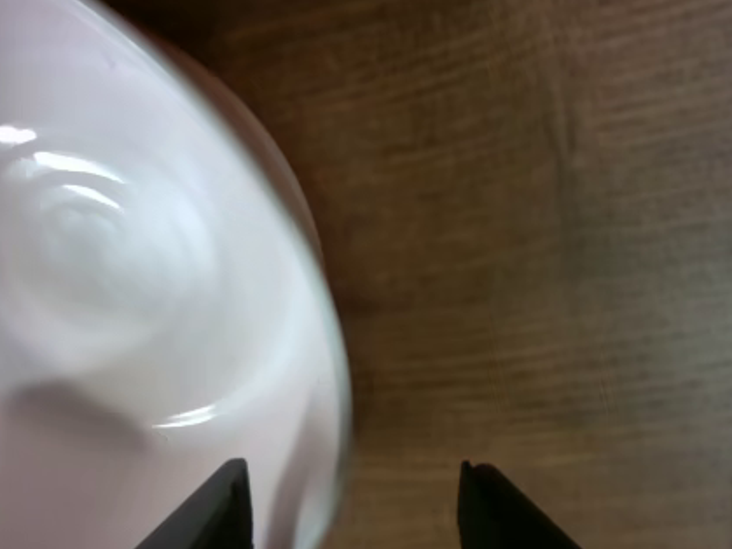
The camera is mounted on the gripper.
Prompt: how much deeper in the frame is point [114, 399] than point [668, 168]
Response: Around 0.024 m deeper.

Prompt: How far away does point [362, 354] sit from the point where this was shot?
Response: Roughly 0.128 m from the viewpoint.

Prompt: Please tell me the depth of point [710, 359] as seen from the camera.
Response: I'd say 0.120 m.

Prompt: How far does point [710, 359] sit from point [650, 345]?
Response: That's roughly 0.013 m.

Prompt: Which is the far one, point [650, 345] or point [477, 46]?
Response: Looks like point [650, 345].

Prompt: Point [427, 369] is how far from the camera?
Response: That's 0.128 m.

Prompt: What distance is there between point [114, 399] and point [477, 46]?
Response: About 0.107 m apart.

